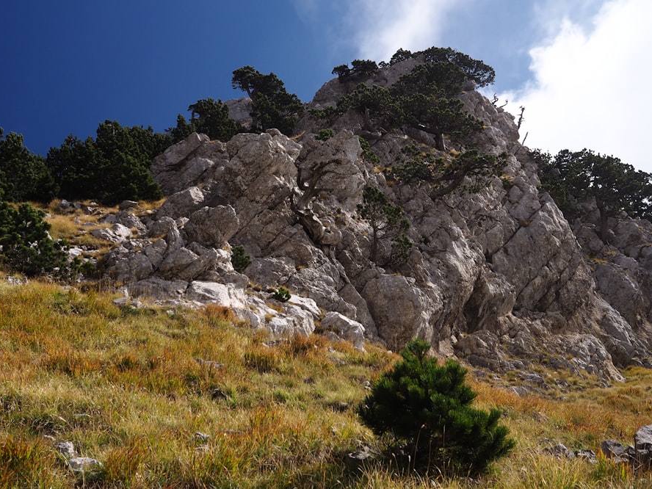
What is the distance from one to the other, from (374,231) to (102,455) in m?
28.0

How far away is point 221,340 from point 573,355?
36.1m

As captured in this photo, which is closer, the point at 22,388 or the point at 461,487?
the point at 461,487

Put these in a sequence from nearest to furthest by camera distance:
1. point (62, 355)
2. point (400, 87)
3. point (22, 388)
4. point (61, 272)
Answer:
point (22, 388)
point (62, 355)
point (61, 272)
point (400, 87)

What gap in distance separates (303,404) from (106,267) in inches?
544

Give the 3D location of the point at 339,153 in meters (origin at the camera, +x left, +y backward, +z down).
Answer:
(-1.36, -34.72, -8.96)

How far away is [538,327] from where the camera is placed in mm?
36802

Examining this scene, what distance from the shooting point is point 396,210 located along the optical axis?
32.2 m

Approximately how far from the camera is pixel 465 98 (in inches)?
2692

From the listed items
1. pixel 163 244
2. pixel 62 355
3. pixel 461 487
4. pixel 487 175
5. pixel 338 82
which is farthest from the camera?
pixel 338 82

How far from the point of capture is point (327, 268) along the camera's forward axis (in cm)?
2685

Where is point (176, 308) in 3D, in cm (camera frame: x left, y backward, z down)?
(583, -1406, 248)

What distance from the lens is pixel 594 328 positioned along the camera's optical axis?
3875 cm

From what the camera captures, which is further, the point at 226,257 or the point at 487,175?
the point at 487,175

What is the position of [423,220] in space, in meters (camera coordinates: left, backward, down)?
(-10.32, -37.29, -2.54)

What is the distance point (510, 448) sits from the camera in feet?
17.1

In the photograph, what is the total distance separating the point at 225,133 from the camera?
142 ft

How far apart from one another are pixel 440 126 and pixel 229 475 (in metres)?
56.3

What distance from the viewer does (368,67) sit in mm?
76819

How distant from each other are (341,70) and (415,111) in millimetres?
31121

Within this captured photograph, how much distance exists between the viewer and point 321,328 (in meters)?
18.7

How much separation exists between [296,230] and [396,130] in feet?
112

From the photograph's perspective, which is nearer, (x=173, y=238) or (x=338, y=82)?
(x=173, y=238)
